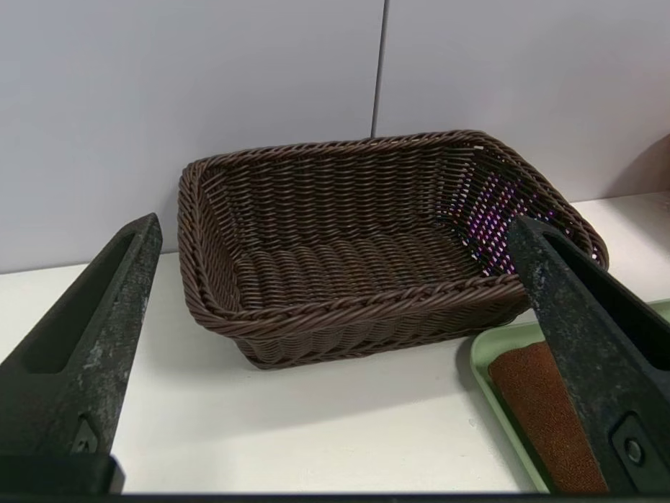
Question: Teleop here, how wide is the dark brown basket at pixel (354, 251) so I can set the jaws? (in centimeters) No need to be exact. Format: JSON
Answer: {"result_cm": 19}

